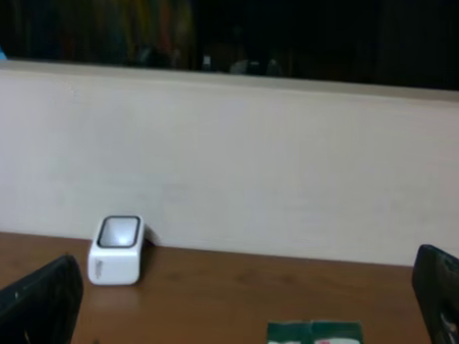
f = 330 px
More than 4 cm wide: is that true of the small white box?
A) Yes
B) No
-> A
How long would the small white box be if I held it up to a ruler?
A) 13.0 cm
B) 6.6 cm
C) 18.3 cm
D) 9.3 cm
-> A
